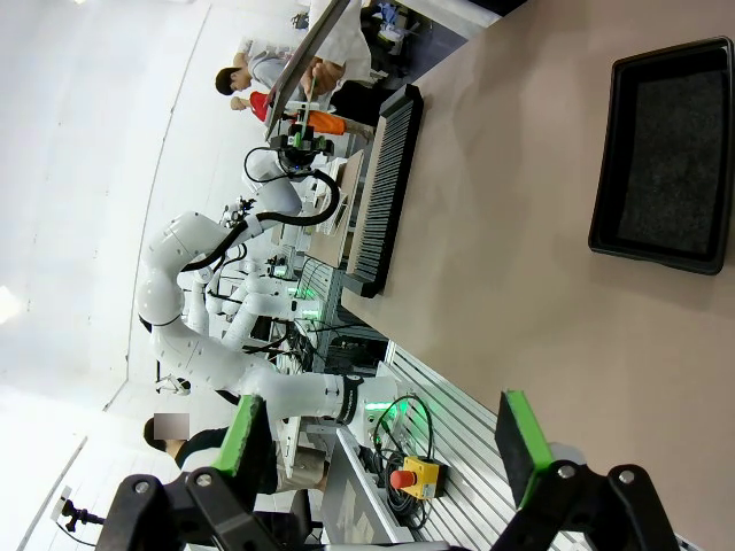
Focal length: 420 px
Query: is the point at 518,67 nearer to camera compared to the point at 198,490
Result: No
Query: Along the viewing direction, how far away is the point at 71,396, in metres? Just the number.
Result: 3.88
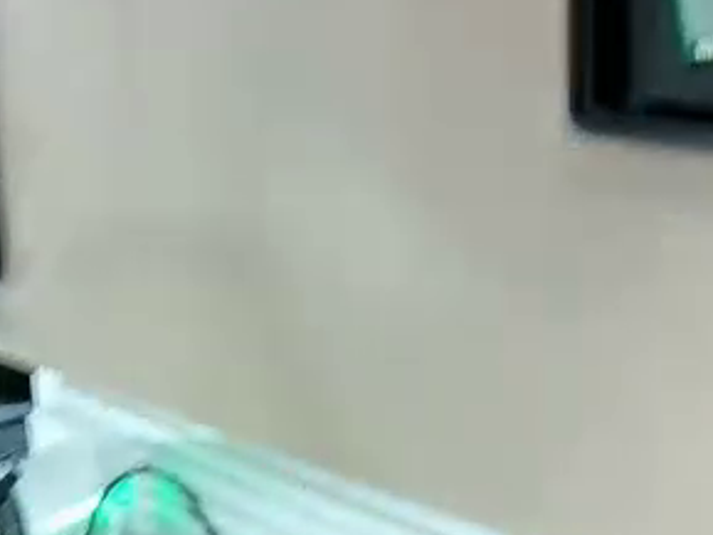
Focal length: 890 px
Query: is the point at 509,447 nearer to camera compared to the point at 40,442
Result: Yes
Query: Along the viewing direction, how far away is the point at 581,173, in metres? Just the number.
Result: 0.37
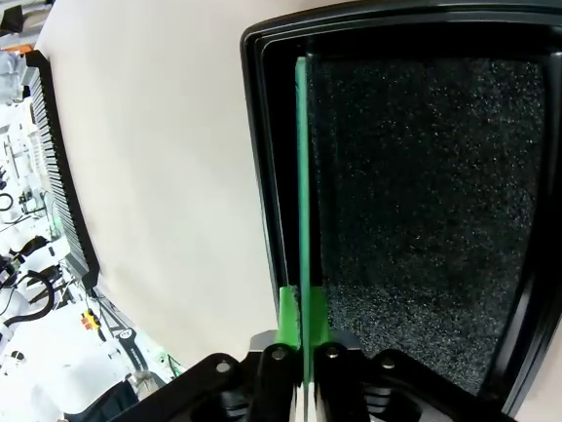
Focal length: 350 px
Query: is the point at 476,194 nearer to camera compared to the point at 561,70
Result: No
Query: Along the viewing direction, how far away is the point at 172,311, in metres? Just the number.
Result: 0.41
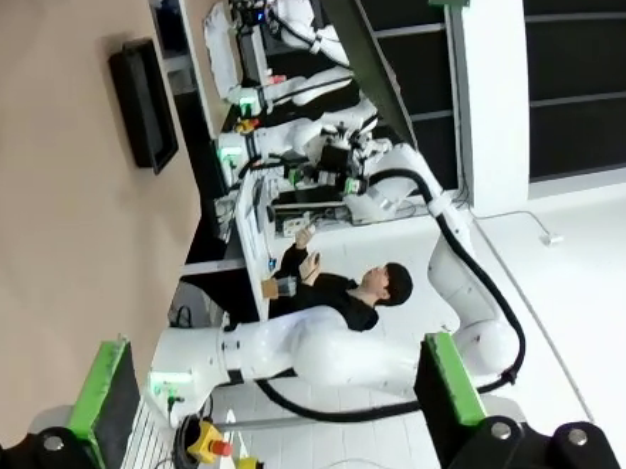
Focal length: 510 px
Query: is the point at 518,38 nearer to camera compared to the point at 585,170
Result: Yes
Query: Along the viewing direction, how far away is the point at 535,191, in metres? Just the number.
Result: 5.25
